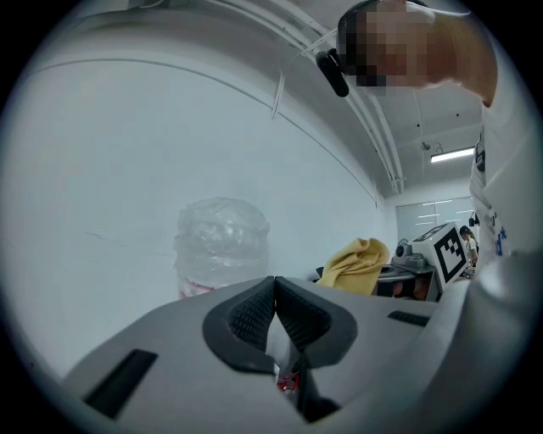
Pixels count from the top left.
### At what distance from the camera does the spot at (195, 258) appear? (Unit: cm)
24.5 cm.

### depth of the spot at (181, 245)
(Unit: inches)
Roughly 10.0 in from the viewpoint.

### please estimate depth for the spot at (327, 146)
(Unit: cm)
The depth is 113.2 cm.

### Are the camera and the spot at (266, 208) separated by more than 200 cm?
no

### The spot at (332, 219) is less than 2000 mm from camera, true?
yes

